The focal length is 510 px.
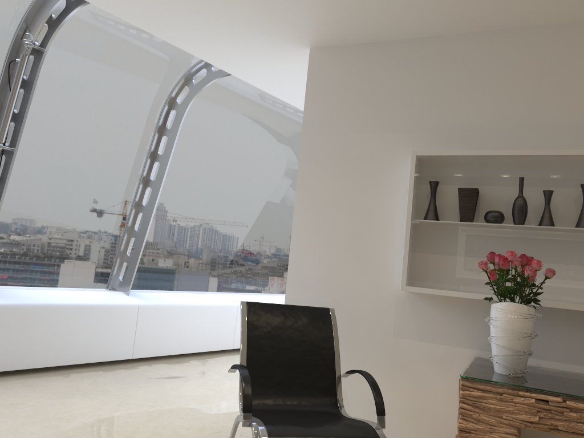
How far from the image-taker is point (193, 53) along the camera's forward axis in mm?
4270

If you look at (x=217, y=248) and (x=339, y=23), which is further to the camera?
(x=217, y=248)

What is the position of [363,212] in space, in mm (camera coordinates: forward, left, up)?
(3601, -510, 47)

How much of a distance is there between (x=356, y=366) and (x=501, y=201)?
146 cm

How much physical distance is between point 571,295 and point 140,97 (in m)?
4.34

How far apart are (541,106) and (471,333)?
150 cm

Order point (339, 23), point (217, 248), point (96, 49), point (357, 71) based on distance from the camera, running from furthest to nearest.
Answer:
point (217, 248), point (96, 49), point (357, 71), point (339, 23)

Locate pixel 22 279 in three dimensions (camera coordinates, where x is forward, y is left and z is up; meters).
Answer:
(4.97, 2.65, -0.59)

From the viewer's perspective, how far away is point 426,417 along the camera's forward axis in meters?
3.25

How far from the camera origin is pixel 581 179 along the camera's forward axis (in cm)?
291

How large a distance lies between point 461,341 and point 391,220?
2.98 ft

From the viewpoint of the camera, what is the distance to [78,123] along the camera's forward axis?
4.91 meters

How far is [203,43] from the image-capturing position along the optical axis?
4.04 metres

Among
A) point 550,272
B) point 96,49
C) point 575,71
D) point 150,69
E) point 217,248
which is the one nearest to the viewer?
point 550,272

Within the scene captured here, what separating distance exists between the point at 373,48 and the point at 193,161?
300 cm

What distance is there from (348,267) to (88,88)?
313 cm

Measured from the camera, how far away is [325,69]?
3.87 metres

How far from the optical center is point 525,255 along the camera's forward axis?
274 centimetres

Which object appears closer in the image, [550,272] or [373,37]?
[550,272]

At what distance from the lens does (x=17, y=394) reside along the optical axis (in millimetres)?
3947

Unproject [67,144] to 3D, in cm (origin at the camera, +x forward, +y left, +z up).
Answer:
(489, 217, 72)

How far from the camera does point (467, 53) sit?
3.44m

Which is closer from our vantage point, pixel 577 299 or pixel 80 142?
pixel 577 299
